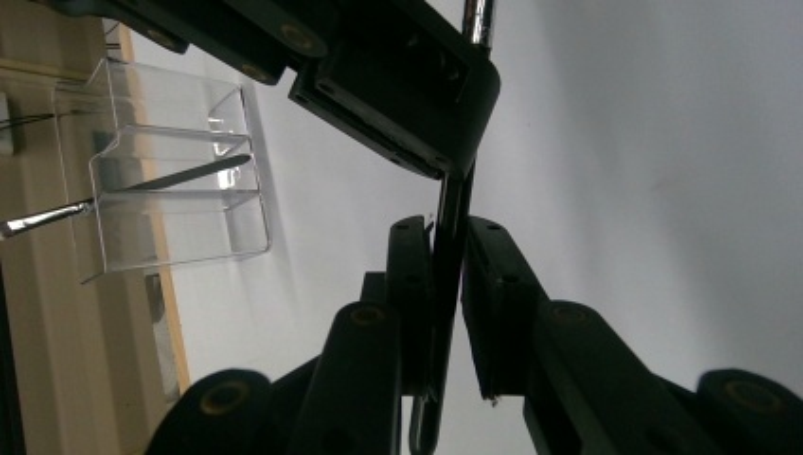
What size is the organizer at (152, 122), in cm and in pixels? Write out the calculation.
True size ≈ 12.4 cm
Edge pixels: (145, 67), (175, 262)
Size in the image = √((175 - 145)² + (262 - 67)²) = 197 px
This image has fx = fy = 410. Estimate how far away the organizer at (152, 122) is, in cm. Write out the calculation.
Distance = focal length · true size / size in the image = 410 · 12.4 / 197 = 25.8 cm
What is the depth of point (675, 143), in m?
0.135
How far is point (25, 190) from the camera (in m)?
1.148
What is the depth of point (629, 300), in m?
0.148
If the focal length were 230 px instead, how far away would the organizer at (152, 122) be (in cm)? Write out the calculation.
Distance = focal length · true size / size in the image = 230 · 12.4 / 197 = 14.5 cm
